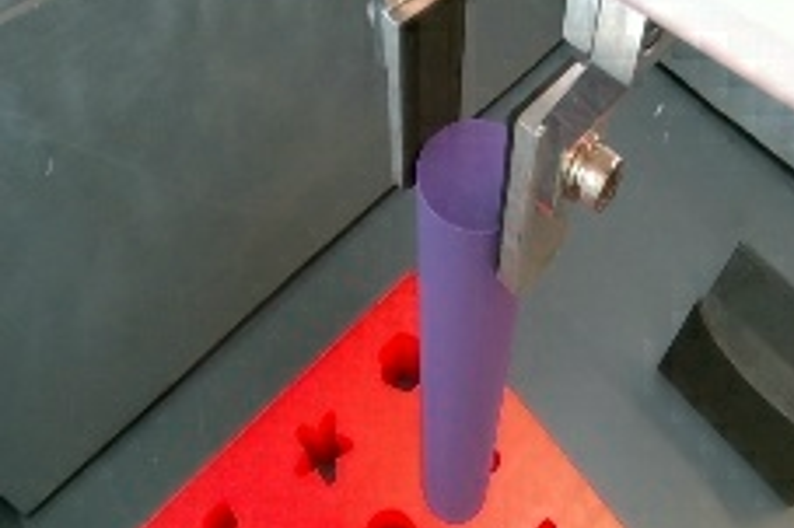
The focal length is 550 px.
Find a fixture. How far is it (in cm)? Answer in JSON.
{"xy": [774, 361], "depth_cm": 44.0}
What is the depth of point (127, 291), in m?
0.391
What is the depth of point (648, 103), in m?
0.562
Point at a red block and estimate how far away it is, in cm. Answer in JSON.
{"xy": [246, 512], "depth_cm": 33.4}
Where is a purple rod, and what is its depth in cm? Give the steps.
Position in the image: (466, 319)
Edge pixels: (423, 322), (513, 320)
Size in pixels = √((513 - 423)² + (322 - 320)²) = 90 px
Physical size ≈ 3.0 cm
Depth = focal length × physical size / size in pixels = 550 × 3.0 / 90 = 18.3 cm
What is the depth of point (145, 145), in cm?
38.5
